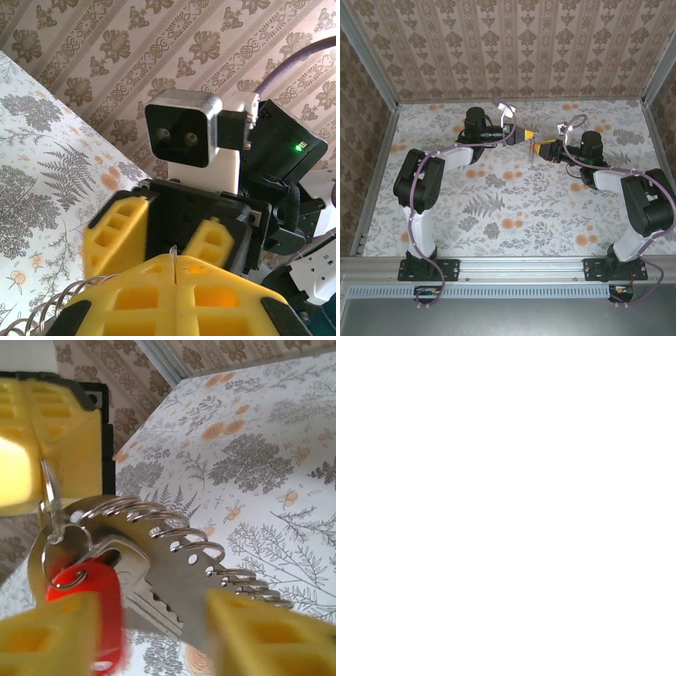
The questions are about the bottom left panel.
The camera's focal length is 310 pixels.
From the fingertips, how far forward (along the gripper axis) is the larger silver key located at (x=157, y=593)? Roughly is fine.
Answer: Roughly 15 millimetres
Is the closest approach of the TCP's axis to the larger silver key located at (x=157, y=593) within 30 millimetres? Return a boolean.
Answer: True
